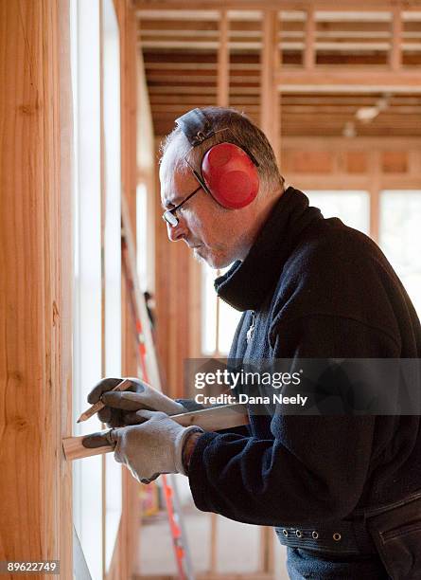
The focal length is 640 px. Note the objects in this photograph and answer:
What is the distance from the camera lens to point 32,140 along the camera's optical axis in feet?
3.12

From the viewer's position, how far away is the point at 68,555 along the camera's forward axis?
114 centimetres

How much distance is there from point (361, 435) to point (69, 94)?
756 millimetres

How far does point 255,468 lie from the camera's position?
42.8 inches

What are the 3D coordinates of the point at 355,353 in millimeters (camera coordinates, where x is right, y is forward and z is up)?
(230, 1022, -100)

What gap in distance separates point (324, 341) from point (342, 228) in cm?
25

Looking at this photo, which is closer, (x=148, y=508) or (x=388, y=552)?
(x=388, y=552)

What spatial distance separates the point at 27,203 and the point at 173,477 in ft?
6.58

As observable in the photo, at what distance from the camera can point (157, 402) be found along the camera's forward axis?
4.70 feet

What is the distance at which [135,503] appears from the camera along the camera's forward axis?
11.9ft

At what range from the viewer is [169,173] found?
133 cm

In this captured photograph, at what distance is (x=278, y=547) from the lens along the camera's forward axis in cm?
351

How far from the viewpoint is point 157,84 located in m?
4.80

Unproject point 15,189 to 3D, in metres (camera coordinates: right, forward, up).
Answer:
(-0.29, 0.95, 0.15)

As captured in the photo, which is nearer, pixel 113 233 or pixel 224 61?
pixel 113 233

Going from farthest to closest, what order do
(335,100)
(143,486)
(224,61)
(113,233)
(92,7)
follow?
1. (335,100)
2. (143,486)
3. (224,61)
4. (113,233)
5. (92,7)

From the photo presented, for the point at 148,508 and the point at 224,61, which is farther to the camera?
the point at 148,508

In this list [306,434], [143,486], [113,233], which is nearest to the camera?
[306,434]

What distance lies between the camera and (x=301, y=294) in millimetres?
1061

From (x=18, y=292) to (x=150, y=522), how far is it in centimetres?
397

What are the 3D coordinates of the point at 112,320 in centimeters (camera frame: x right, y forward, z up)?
(-36, 235, -11)

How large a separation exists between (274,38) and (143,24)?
862mm

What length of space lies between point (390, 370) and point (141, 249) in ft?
13.8
